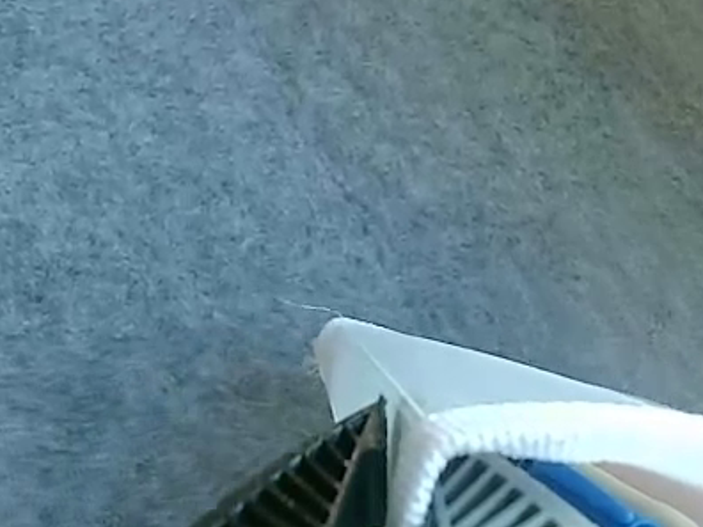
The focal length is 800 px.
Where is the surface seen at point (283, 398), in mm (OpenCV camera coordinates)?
(-28, 55, 325)

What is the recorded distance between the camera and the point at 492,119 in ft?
1.469

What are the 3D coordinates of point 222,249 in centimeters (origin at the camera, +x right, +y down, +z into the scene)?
(-5.6, -0.6, 35.8)

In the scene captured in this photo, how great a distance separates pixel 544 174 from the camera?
434mm

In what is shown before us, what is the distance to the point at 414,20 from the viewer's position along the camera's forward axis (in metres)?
0.475

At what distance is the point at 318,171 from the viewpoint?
396mm

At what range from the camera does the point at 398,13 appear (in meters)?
0.475

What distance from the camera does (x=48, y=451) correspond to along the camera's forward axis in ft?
0.961

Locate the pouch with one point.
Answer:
[442, 375]

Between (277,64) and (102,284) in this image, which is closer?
(102,284)

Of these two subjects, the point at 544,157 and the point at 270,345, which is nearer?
the point at 270,345

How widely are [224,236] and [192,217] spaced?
16mm

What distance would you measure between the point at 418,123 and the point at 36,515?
26.3 centimetres

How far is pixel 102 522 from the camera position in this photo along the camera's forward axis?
0.930ft

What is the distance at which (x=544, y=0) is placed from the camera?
519 millimetres

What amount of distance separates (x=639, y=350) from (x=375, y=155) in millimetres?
164

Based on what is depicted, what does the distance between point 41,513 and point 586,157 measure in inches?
12.87
